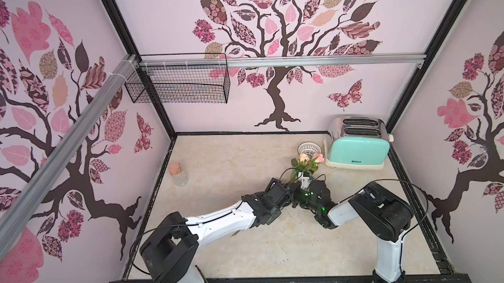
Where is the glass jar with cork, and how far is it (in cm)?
(180, 178), 99.1 cm
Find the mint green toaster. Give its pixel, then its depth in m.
(356, 147), 0.998 m
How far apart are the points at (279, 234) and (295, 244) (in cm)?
7.2
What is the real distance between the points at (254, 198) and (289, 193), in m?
0.112
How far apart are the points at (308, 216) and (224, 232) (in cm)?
48.2
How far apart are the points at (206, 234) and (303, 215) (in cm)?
53.9
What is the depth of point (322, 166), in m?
1.089
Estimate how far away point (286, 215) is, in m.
0.938
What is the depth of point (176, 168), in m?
0.950
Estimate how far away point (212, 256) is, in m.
0.834
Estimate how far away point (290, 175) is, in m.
0.924
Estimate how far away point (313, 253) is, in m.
0.842
